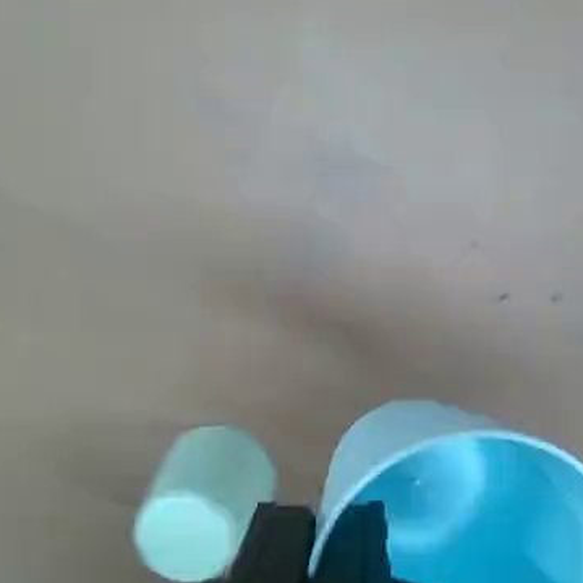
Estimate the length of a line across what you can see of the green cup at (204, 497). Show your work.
Actual span ≈ 10.3 cm
Opposite edges: (157, 572), (246, 433)
Span in pixels = sqrt((246 - 157)^2 + (572 - 433)^2) = 165 px
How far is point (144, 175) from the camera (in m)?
0.38
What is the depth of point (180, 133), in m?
0.38
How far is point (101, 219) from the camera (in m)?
0.39
